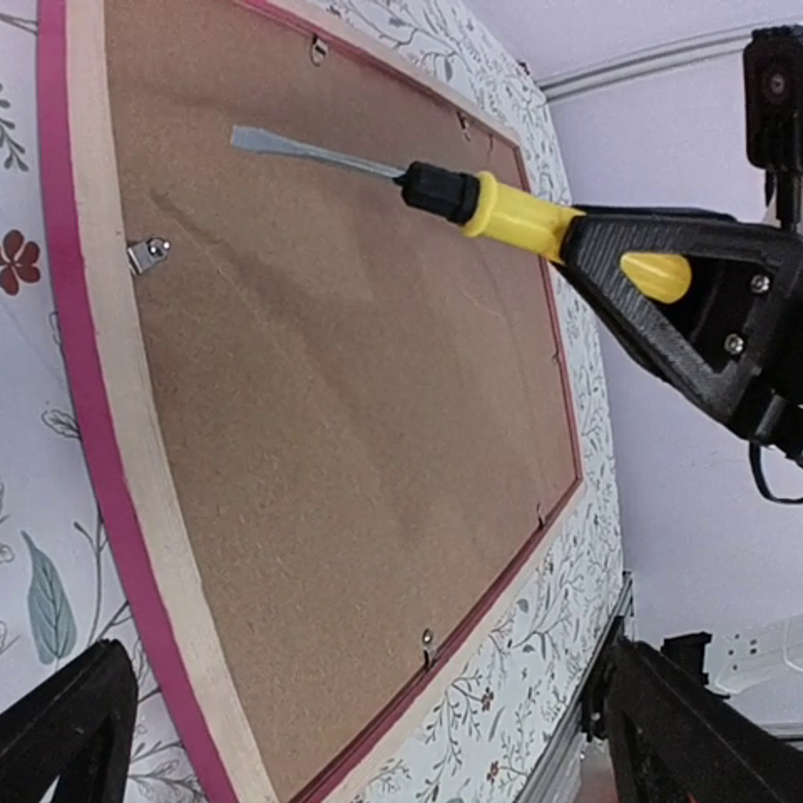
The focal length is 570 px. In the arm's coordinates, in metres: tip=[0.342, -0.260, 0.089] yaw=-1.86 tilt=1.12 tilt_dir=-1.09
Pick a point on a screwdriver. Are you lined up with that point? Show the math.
Screwdriver: at (494, 209)
Going straight down, the gripper lands at: (116, 618)
Offset right in the image: about 0.041 m
Offset up in the image: about 0.109 m
Image right, in the arm's axes = (cos(yaw), sin(yaw)) = (cos(-1.86), sin(-1.86)) = (-0.285, -0.958)
Image up, in the arm's axes = (-sin(yaw), cos(yaw)) = (0.958, -0.285)
Move = offset right * image right + offset up * image up = 0.041 * (-0.285, -0.958) + 0.109 * (0.958, -0.285) = (0.093, -0.070) m
New position = tip + move = (0.342, -0.260) + (0.093, -0.070) = (0.435, -0.330) m
Distance to move = sqrt(0.093^2 + (-0.070)^2) = 0.116 m
Lined up (within 0.02 m)? 0.116 >= 0.02, so no
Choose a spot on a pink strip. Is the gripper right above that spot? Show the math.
Pink strip: at (56, 146)
Going straight down, the gripper lands at: (116, 618)
Offset right in the image: about -0.042 m
Offset up in the image: about 0.124 m
Image right, in the arm's axes = (cos(yaw), sin(yaw)) = (cos(-1.86), sin(-1.86)) = (-0.285, -0.958)
Image up, in the arm's axes = (-sin(yaw), cos(yaw)) = (0.958, -0.285)
Move = offset right * image right + offset up * image up = -0.042 * (-0.285, -0.958) + 0.124 * (0.958, -0.285) = (0.131, 0.005) m
New position = tip + move = (0.342, -0.260) + (0.131, 0.005) = (0.473, -0.255) m
Distance to move = sqrt(0.131^2 + 0.005^2) = 0.131 m
Lined up (within 0.02 m)? 0.131 >= 0.02, so no
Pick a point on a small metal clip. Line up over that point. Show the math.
Small metal clip: at (148, 251)
Going straight down, the gripper lands at: (116, 618)
Offset right in the image: about -0.007 m, after correcting for the viewing angle (in raw pixels, the point is right of the landing spot)
Offset up in the image: about 0.103 m
Image right, in the arm's axes = (cos(yaw), sin(yaw)) = (cos(-1.86), sin(-1.86)) = (-0.285, -0.958)
Image up, in the arm's axes = (-sin(yaw), cos(yaw)) = (0.958, -0.285)
Move = offset right * image right + offset up * image up = -0.007 * (-0.285, -0.958) + 0.103 * (0.958, -0.285) = (0.101, -0.023) m
New position = tip + move = (0.342, -0.260) + (0.101, -0.023) = (0.443, -0.283) m
Distance to move = sqrt(0.101^2 + (-0.023)^2) = 0.104 m
Lined up before moving (within 0.02 m)? 0.104 >= 0.02, so no
